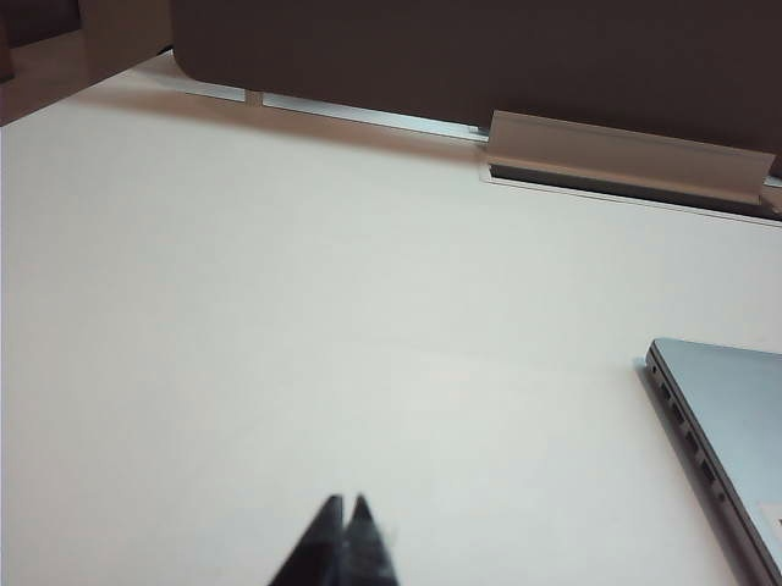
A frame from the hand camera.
Right now, the silver-grey Dell laptop at (717, 391) is 309 mm from the gripper tips.
